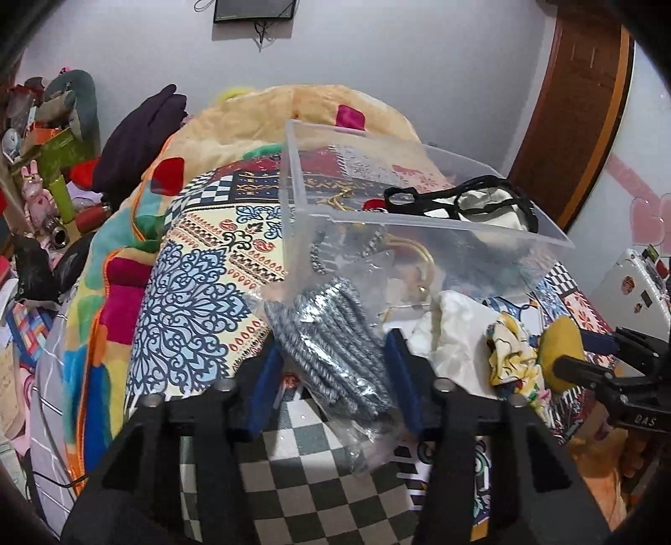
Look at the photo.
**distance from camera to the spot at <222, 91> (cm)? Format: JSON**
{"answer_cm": 102.9}

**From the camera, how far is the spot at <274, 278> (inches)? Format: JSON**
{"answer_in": 6.8}

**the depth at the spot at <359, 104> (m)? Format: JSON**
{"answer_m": 0.604}

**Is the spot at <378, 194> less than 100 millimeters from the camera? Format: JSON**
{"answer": false}

